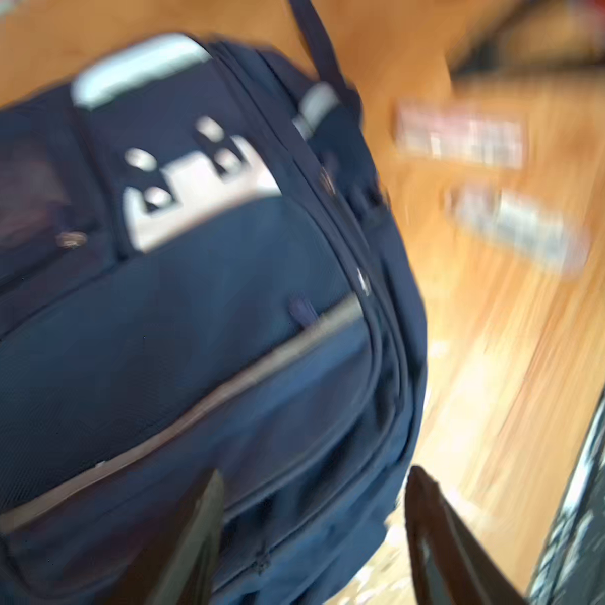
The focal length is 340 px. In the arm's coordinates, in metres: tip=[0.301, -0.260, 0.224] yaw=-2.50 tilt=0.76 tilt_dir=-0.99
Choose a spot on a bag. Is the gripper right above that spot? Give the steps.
Bag: pixel (138, 303)
Spot straight below the gripper: (298, 446)
Offset right in the picture ≈ -0.103 m
Offset up in the picture ≈ 0.078 m
Picture right, in the arm's axes = (cos(yaw), sin(yaw)) = (cos(-2.50), sin(-2.50)) = (-0.801, -0.598)
Picture up, in the arm's axes = (-sin(yaw), cos(yaw)) = (0.598, -0.801)
Move = offset right × picture right + offset up × picture up = -0.103 × (-0.801, -0.598) + 0.078 × (0.598, -0.801) = (0.129, -0.001) m
Goal = tip + move = (0.301, -0.260) + (0.129, -0.001) = (0.430, -0.261) m
Length of the move = √(0.129² + (-0.001)²) = 0.129 m
Lined up (within 0.02 m)? 0.129 ≥ 0.02, so no
